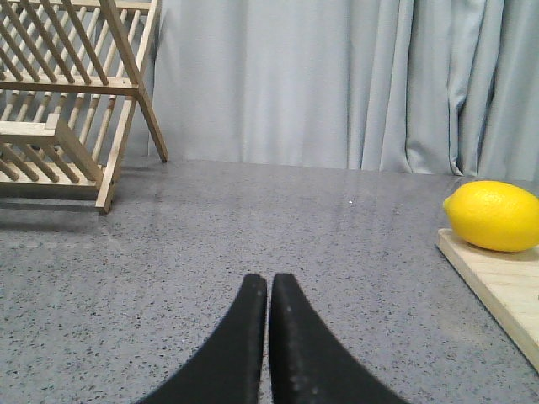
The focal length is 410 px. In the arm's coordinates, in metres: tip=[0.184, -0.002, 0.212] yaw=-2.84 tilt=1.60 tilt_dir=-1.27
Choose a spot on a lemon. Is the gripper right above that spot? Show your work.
Lemon: at (493, 214)
Spot straight below the gripper: below the image
Offset right in the image: about 0.201 m
Offset up in the image: about 0.238 m
Image right, in the arm's axes = (cos(yaw), sin(yaw)) = (cos(-2.84), sin(-2.84)) = (-0.955, -0.297)
Image up, in the arm's axes = (-sin(yaw), cos(yaw)) = (0.297, -0.955)
Move = offset right * image right + offset up * image up = 0.201 * (-0.955, -0.297) + 0.238 * (0.297, -0.955) = (-0.121, -0.287) m
New position = tip + move = (0.184, -0.002) + (-0.121, -0.287) = (0.063, -0.289) m
Distance to move = sqrt((-0.121)^2 + (-0.287)^2) = 0.311 m
Lined up (within 0.02 m)? 0.311 >= 0.02, so no
